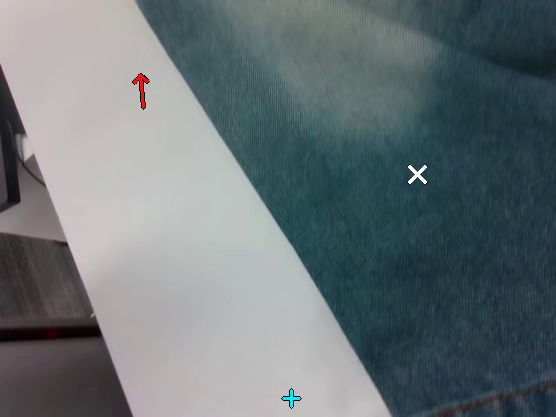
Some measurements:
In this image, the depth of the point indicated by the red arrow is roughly eleven inches.
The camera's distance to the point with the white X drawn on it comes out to eight inches.
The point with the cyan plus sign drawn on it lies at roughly eight inches from the camera.
